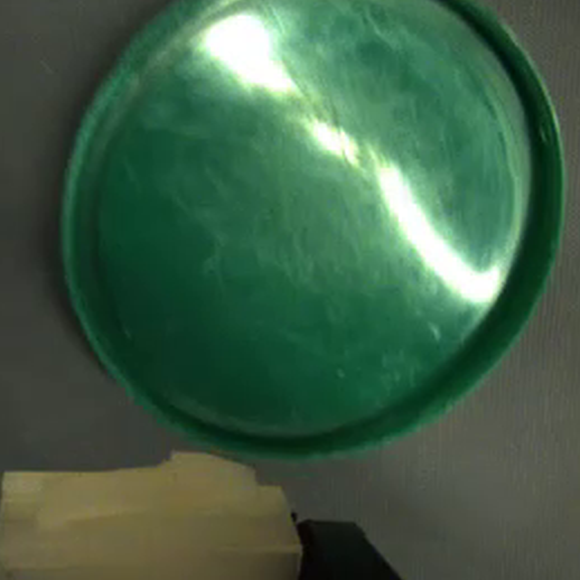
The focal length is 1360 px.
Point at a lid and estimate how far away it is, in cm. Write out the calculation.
Location: (314, 182)
Endpoints: (116, 70), (510, 342)
Size in the image = √((510 − 116)² + (342 − 70)²) = 479 px
Actual size ≈ 7.9 cm
Distance from the camera = focal length × actual size ÷ size in the image = 1360 × 7.9 ÷ 479 = 22.4 cm
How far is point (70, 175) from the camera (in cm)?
22.1
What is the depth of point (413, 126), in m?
0.219
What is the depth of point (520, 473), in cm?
24.7
